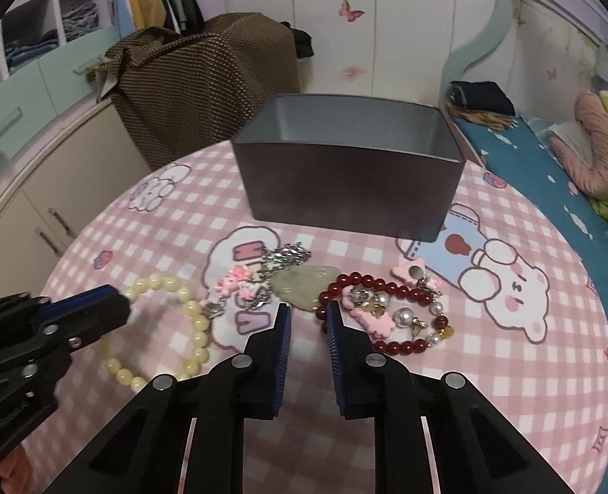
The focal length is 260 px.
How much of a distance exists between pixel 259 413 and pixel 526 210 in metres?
0.276

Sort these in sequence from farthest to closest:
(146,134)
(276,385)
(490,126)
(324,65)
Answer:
(324,65)
(490,126)
(146,134)
(276,385)

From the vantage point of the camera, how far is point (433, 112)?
0.175 meters

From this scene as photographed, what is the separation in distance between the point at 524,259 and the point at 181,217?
0.976 feet

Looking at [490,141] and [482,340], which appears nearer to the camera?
[482,340]

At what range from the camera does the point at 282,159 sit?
15.0 centimetres

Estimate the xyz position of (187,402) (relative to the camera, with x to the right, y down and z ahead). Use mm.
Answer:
(-35, 47, 62)

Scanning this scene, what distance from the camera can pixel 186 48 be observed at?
19.26 inches

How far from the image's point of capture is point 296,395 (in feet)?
0.386

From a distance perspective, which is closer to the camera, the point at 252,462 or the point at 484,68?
the point at 252,462

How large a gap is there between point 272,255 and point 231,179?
110mm

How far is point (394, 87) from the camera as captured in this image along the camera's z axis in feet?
3.765

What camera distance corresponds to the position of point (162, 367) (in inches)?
5.09

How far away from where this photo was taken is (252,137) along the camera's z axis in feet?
0.573

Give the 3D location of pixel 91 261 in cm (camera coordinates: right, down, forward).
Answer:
(-21.1, 1.3, 19.2)

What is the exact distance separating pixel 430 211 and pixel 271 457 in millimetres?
170

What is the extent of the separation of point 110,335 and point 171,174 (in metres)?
0.193

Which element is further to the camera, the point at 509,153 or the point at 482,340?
the point at 509,153

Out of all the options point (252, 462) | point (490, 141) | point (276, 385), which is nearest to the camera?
point (276, 385)

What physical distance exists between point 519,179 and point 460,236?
2.766 feet

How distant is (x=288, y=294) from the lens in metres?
0.149

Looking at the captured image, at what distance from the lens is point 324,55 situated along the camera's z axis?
107.2cm

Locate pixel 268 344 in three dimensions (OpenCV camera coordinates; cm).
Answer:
(-1.3, 3.5, 8.8)
